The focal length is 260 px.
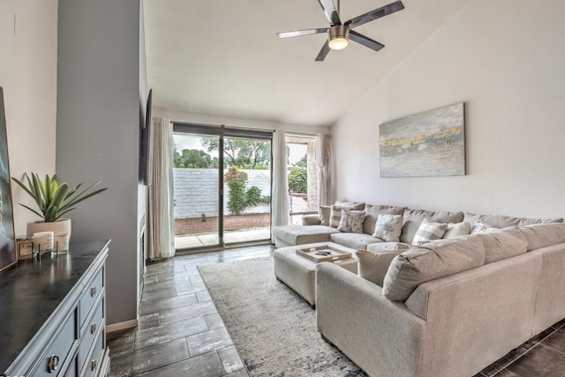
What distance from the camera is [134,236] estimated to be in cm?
229

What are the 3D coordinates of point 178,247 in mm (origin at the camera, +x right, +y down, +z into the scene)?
(-1850, 1035, 4748)

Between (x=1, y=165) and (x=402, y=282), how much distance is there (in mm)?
2087

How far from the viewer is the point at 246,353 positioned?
1.99m

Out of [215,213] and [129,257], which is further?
[215,213]

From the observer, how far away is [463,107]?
10.7 ft

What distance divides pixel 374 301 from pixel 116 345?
6.46 ft

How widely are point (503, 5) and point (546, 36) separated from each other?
0.61 meters

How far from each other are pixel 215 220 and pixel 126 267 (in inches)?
106

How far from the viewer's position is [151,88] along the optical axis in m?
3.88

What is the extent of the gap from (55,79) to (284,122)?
3.81m

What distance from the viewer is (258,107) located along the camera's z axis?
15.4 feet

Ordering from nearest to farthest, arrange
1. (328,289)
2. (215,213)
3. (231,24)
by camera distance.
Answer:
(328,289), (231,24), (215,213)

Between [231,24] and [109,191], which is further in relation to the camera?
[231,24]

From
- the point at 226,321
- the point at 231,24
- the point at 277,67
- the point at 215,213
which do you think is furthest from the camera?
the point at 215,213

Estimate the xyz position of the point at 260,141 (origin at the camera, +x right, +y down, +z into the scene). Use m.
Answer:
(-0.44, -0.94, 5.27)

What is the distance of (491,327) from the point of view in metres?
1.62

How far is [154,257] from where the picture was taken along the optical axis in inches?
167

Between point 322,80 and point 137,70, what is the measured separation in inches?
110

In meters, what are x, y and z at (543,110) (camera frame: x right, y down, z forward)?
(2.64, -0.78, 2.60)

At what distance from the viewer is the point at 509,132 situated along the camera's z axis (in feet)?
9.42

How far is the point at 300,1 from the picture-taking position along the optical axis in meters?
2.81
